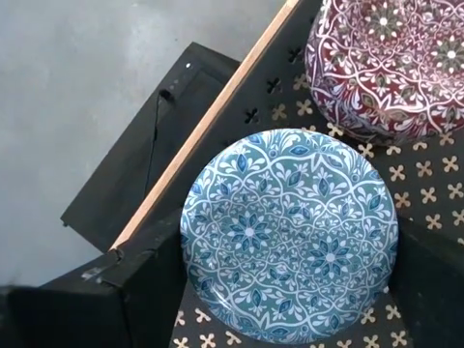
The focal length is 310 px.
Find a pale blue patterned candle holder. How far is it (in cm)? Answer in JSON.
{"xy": [288, 222], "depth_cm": 8.3}
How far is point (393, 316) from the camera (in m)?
0.240
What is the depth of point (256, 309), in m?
0.086
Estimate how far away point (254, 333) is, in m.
0.086
